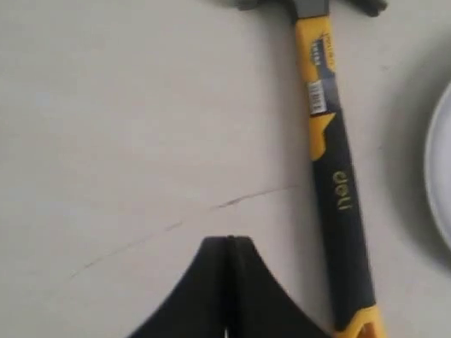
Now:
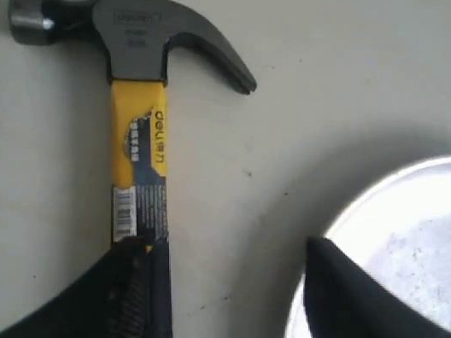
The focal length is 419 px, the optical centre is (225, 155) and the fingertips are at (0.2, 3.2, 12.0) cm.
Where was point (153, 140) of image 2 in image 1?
[326, 51]
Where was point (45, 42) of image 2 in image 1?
[255, 6]
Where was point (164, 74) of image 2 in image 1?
[327, 10]
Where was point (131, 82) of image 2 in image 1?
[308, 19]
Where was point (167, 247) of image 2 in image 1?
[342, 115]
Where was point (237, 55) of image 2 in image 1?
out of view
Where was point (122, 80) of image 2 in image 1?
[303, 18]
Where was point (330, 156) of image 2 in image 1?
[439, 46]
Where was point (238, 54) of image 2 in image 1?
out of view
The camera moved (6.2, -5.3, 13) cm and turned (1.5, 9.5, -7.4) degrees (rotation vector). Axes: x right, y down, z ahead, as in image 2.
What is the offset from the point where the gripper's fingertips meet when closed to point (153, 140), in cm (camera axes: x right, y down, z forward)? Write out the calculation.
In image 1: (326, 51)
Lens distortion: small
With the camera's turn undone = (326, 51) rotated by (-1.5, -9.5, 7.4) degrees = (266, 74)
Shift in x = 266 − 153 = 113 px
Pixels from centre = 266 − 225 = 41 px
Depth = (focal length × move right − pixels from centre × move ahead) / shift = (419 × 6.2 − 41 × 13) / 113 = (2597.8 − 533) / 113 = 2064.8 / 113 = 18.3 cm
Right of the camera = (x − centre x) × depth / focal length = (153 − 225) × 18.3 / 419 = -3.1 cm
Down from the camera = (y − centre y) × depth / focal length = (140 − 155) × 18.3 / 419 = -0.7 cm
From the fingertips = (right, down, depth) − fingertips = (-3.1, -0.7, 18.3) − (0.2, 3.2, 12.0) = (-3.3, -3.9, 6.3) cm
Between the fingers? no
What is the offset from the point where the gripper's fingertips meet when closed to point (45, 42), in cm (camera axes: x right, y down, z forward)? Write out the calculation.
In image 1: (255, 6)
Lens distortion: small
With the camera's turn undone = (255, 6) rotated by (-1.5, -9.5, 7.4) degrees = (204, 19)
Shift in x = 204 − 45 = 159 px
Pixels from centre = 204 − 225 = -21 px
Depth = (focal length × move right − pixels from centre × move ahead) / shift = (419 × 6.2 − (-21) × 13) / 159 = (2597.8 − (-273)) / 159 = 2870.8 / 159 = 18.1 cm
Right of the camera = (x − centre x) × depth / focal length = (45 − 225) × 18.1 / 419 = -7.8 cm
Down from the camera = (y − centre y) × depth / focal length = (42 − 155) × 18.1 / 419 = -4.9 cm
From the fingertips = (right, down, depth) − fingertips = (-7.8, -4.9, 18.1) − (0.2, 3.2, 12.0) = (-8.0, -8.1, 6.1) cm
Between the fingers? no
